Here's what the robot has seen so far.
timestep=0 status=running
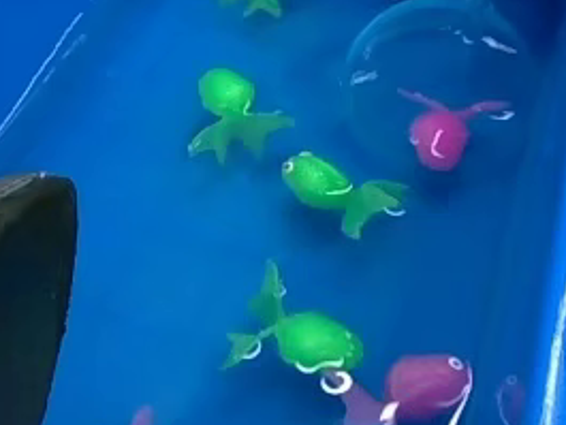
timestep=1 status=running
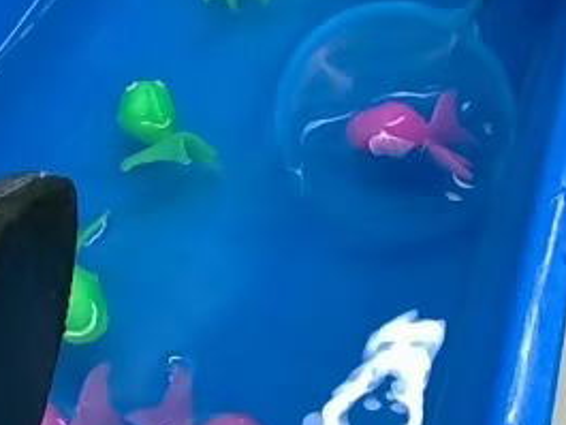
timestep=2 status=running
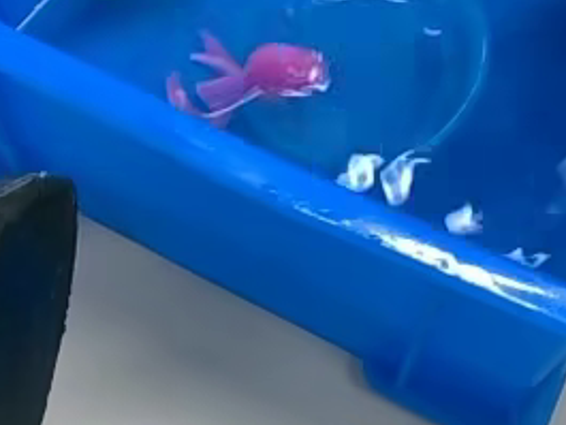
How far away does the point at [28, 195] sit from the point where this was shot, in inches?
3.2 in
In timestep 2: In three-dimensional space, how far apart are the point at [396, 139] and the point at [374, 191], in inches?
0.7 in
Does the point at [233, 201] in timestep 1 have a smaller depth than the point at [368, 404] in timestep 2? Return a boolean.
false
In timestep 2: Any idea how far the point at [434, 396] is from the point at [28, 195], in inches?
6.1 in
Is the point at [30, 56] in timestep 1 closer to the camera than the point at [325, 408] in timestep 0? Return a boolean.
false
